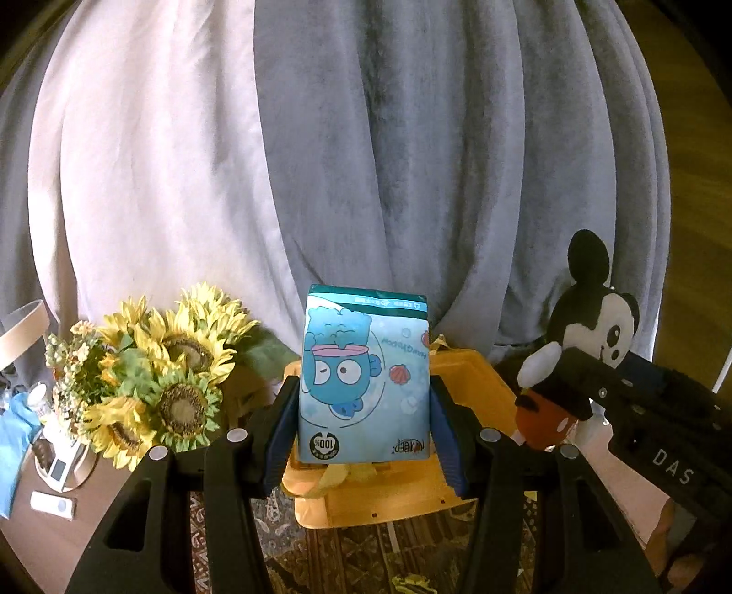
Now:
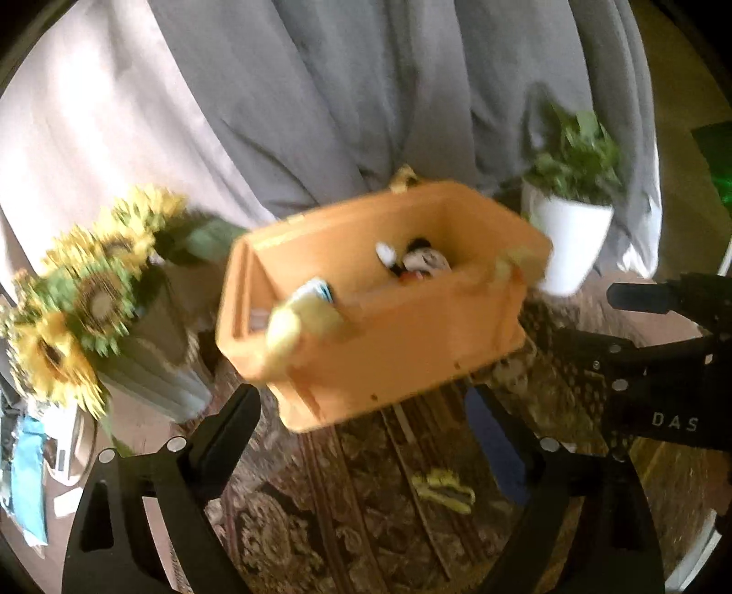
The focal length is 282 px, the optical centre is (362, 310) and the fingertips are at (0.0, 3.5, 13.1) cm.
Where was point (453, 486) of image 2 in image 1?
[423, 587]
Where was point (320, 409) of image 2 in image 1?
[329, 514]
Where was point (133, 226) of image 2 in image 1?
[212, 341]
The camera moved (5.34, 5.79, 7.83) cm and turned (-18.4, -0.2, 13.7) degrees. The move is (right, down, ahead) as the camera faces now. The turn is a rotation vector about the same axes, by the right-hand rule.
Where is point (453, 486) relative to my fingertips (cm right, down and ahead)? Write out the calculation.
In image 1: (423, 587)
Lens distortion: too large to triangulate
Estimated depth ≈ 19.4 cm
Right of the camera ≈ 7.7 cm
Down from the camera ≈ 14.9 cm
Offset = (right, down, depth) - fingertips = (7.7, 14.9, 19.4) - (0.0, 3.5, 13.1) = (7.7, 11.4, 6.3) cm
If I closed now, would that point be between the fingertips? no
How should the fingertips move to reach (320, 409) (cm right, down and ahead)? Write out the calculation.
In image 1: (329, 514)
Lens distortion: too large to triangulate
Estimated depth ≈ 26.9 cm
Right of the camera ≈ -4.3 cm
Down from the camera ≈ 10.0 cm
Offset = (right, down, depth) - fingertips = (-4.3, 10.0, 26.9) - (0.0, 3.5, 13.1) = (-4.3, 6.5, 13.8) cm
If I closed now, would that point be between the fingertips? no
